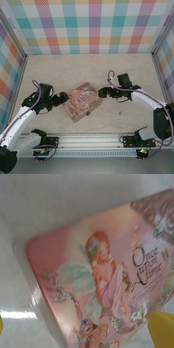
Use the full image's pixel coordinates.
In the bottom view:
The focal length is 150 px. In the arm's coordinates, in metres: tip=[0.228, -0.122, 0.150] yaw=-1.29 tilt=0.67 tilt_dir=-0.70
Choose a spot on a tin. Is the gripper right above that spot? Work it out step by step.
Tin: pixel (105, 275)
Spot straight below the gripper: (46, 299)
Gap right in the image: about 0.071 m
Gap up in the image: about 0.015 m
Image right, in the arm's axes = (cos(yaw), sin(yaw)) = (cos(-1.29), sin(-1.29)) = (0.277, -0.961)
Image up, in the arm's axes = (-sin(yaw), cos(yaw)) = (0.961, 0.277)
Move = gap right * image right + gap up * image up = 0.071 * (0.277, -0.961) + 0.015 * (0.961, 0.277) = (0.034, -0.064) m
Goal = tip + move = (0.228, -0.122) + (0.034, -0.064) = (0.262, -0.186) m
Length of the move = sqrt(0.034^2 + (-0.064)^2) = 0.072 m
Lined up (within 0.02 m)? 0.072 >= 0.02, so no
